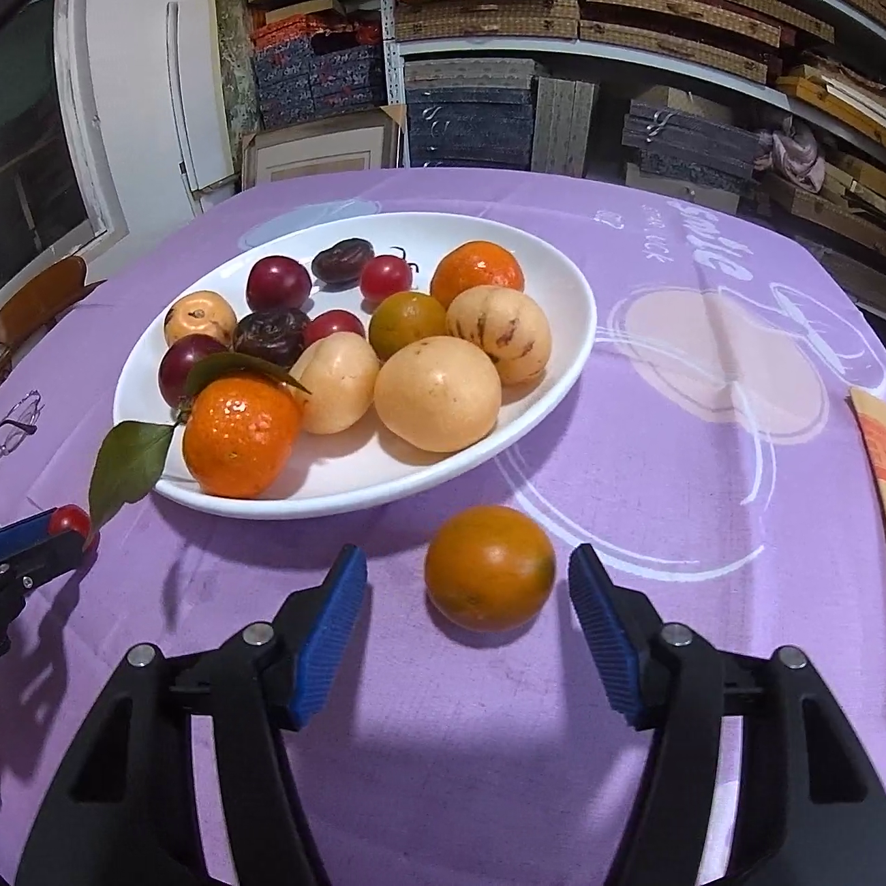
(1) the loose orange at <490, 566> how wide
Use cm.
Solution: 3.6 centimetres.
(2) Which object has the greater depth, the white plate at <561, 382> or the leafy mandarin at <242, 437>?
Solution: The white plate.
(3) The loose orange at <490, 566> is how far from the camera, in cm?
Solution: 10.3 centimetres.
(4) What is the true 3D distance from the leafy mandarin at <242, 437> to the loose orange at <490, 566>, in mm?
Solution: 86 millimetres.
